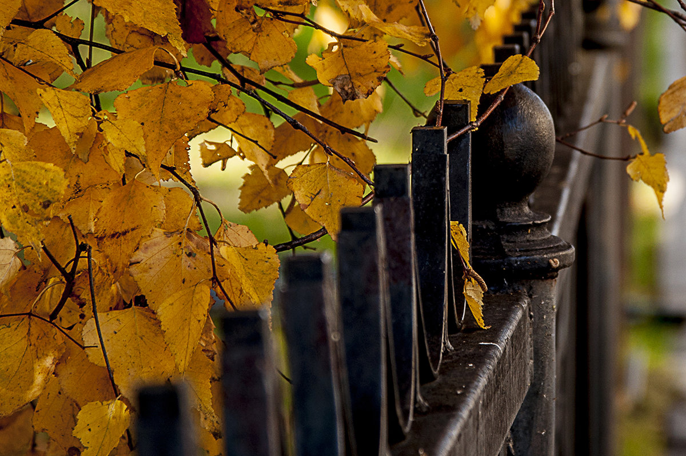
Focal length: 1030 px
[request] I want to know how far the black fence post at (430,242) is from the thin twig at (96,319). Tell me briefly.
[reply] 7.1 inches
[request] Which is nearer in depth, the cast iron finial ball at (510,155) or the thin twig at (96,319)? Tell me briefly.
[reply] The thin twig, I think.
[request] How far from the camera would you say the golden leaf at (164,114) is? Tell me briefly.
[reply] 21.1 inches from the camera.
[request] Is the distance from the camera to pixel (516,247) smaller than the distance from the camera to pixel (473,369)?
[reply] no
[request] Estimate the distance that separates the golden leaf at (164,114) and the cast iron finial ball at (510,155). Tell me briefly.
[reply] My estimate is 10.9 inches.
[request] How far does the black fence post at (430,242) lie from the point of view of this shot? Tell me briefly.
[reply] Approximately 22.1 inches.
